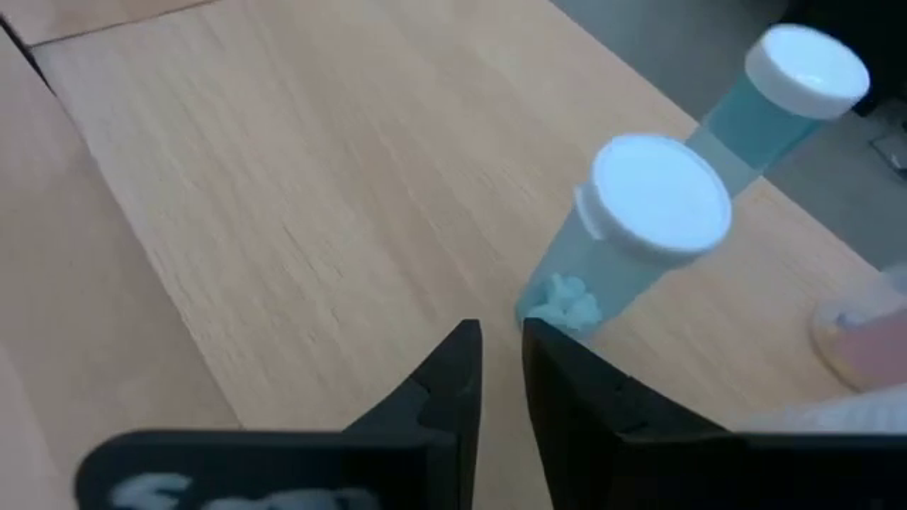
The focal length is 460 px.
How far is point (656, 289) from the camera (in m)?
0.145
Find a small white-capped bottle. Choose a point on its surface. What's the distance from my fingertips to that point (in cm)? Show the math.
Where the fingertips would meet: pixel (500, 337), depth ~ 10.9 cm
Small white-capped bottle: pixel (801, 85), depth ~ 10.4 cm
Ahead = object depth - fingertip depth = 10.4 - 10.9 = -0.5 cm
Right of the fingertips ~ 6.8 cm
Down from the fingertips ~ -5.8 cm
Straight-line distance = sqrt(ahead**2 + right**2 + down**2) = sqrt((-0.5)**2 + 6.8**2 + (-5.8)**2) = 9.0 cm
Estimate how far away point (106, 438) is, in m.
0.143
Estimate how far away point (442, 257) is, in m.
0.140
